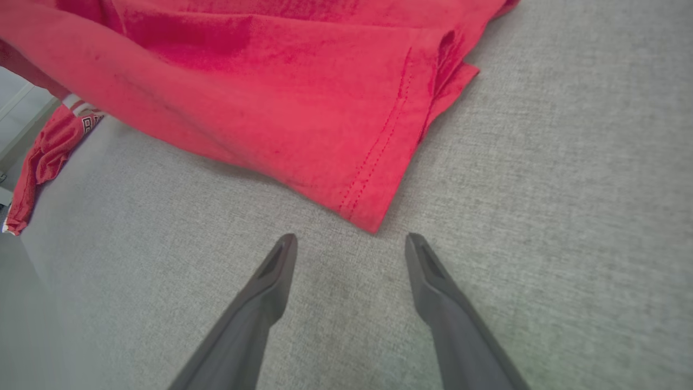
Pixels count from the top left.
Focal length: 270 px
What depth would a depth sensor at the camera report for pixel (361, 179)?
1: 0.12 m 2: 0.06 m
1
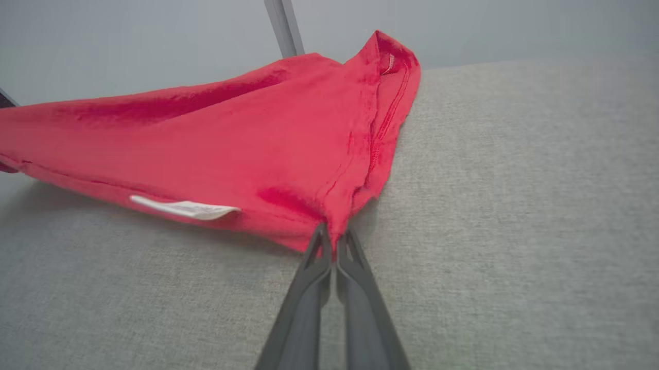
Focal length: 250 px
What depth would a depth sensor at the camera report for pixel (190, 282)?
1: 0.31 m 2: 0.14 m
2
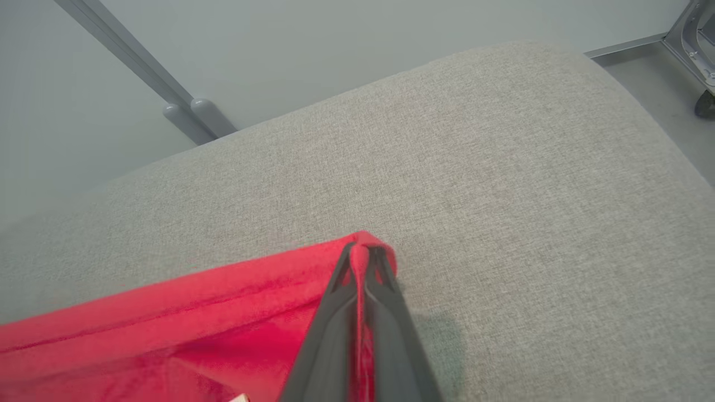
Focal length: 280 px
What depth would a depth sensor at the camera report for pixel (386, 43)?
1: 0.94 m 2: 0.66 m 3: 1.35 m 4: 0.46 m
4
